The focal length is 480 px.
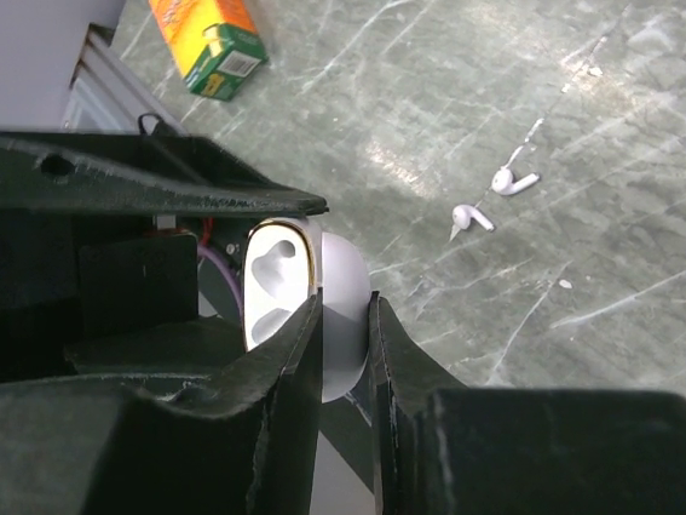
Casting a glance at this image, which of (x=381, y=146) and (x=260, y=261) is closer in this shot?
(x=260, y=261)

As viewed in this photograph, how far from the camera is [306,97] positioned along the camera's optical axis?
436 millimetres

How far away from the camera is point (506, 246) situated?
1.128ft

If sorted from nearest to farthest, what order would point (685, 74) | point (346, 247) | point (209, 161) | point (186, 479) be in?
point (186, 479) < point (346, 247) < point (209, 161) < point (685, 74)

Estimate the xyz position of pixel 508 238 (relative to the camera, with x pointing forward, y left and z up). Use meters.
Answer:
(0.342, -0.121, 0.014)

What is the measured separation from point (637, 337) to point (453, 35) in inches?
9.86

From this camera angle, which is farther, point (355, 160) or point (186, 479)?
point (355, 160)

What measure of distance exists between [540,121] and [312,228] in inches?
9.50

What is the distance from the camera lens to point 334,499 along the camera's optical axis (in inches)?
17.84

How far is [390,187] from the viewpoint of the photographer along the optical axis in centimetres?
39.5

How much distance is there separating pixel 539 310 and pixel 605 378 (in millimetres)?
61

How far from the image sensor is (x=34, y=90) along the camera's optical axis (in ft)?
2.065

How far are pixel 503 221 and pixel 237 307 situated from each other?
28.7 centimetres

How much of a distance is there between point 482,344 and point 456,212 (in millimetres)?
103

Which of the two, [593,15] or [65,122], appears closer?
[593,15]

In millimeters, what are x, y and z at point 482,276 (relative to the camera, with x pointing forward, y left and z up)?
(356, -105, -15)

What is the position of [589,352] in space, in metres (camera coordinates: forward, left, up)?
(0.317, -0.168, -0.064)

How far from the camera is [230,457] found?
52 mm

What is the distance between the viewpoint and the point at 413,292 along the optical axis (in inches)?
15.37

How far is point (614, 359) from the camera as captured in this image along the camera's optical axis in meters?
0.309

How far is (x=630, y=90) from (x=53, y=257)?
1.072 feet

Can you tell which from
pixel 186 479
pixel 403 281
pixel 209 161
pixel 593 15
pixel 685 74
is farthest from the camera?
pixel 403 281

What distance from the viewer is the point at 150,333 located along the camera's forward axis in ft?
0.648
